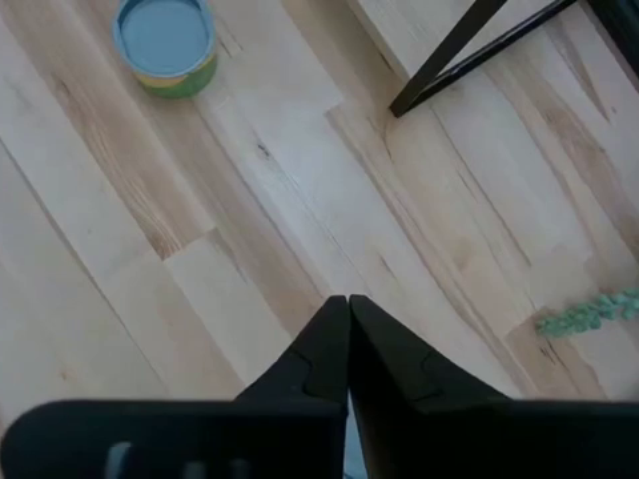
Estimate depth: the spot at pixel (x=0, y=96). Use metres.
The camera is 0.29 metres from the spot at pixel (x=0, y=96).
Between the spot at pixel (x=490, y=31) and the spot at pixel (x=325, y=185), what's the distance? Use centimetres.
Around 16 centimetres, point to point.
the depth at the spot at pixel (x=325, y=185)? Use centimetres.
Approximately 32 centimetres.
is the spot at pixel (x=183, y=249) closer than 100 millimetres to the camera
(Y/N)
N
